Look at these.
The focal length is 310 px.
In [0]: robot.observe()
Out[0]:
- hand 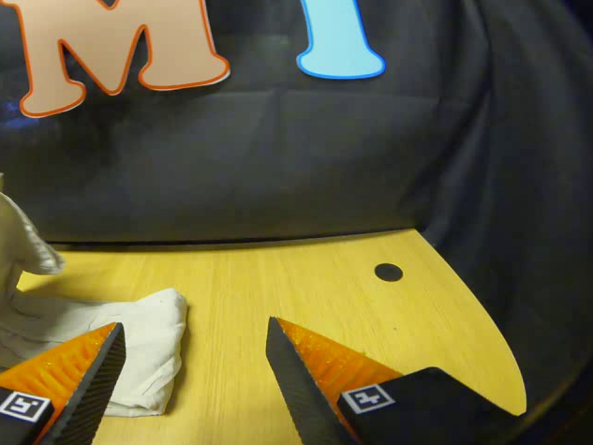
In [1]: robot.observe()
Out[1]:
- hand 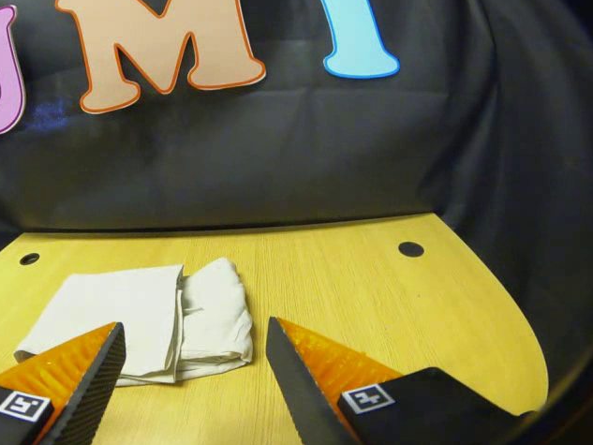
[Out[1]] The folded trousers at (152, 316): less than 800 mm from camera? yes
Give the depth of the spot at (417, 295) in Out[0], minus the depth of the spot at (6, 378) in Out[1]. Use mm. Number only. 395
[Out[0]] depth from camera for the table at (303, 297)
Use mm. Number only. 436
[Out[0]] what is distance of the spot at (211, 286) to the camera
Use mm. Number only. 439
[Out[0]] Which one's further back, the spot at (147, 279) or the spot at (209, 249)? spot at (209, 249)
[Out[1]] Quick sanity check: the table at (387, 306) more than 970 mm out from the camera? no
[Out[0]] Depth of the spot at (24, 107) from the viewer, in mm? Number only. 279
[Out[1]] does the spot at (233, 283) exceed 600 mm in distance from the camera no
